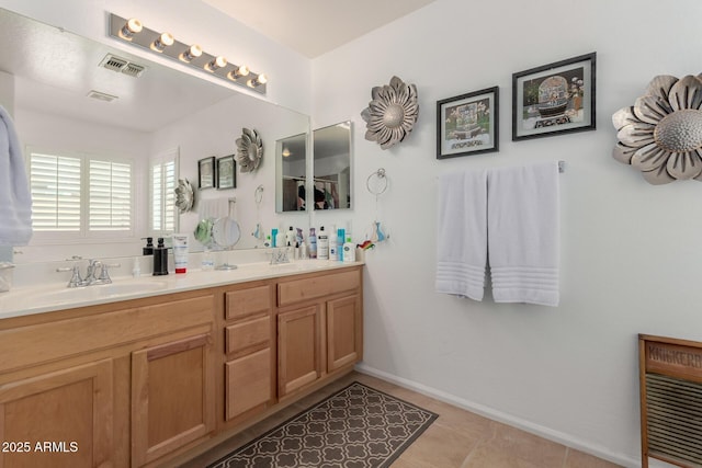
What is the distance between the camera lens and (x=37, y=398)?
3.53ft

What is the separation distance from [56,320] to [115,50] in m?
1.36

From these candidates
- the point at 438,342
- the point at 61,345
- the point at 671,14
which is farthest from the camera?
the point at 438,342

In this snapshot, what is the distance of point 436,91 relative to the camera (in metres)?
2.09

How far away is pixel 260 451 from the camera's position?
1622mm

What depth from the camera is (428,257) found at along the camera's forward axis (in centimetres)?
212

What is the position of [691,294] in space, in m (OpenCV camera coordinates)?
(1.43, 0.25, 1.37)

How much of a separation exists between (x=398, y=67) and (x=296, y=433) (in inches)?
92.8

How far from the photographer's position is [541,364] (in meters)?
1.73

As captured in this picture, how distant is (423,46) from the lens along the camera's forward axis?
2131 mm

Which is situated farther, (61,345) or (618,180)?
(618,180)

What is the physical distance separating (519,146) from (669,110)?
59 cm

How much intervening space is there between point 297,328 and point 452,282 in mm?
950

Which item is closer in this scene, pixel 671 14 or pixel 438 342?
pixel 671 14

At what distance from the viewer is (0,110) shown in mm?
1125

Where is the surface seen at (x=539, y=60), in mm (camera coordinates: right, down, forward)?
(988, -910, 1719)

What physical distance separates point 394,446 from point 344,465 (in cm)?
28

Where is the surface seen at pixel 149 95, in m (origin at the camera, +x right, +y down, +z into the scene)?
(-1.13, -0.78, 1.84)

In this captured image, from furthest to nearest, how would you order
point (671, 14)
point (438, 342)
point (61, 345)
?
1. point (438, 342)
2. point (671, 14)
3. point (61, 345)

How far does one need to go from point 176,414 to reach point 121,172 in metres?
1.24

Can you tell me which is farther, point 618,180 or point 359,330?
point 359,330

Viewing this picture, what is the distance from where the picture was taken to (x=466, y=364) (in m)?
1.98

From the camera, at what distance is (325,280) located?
2137 mm
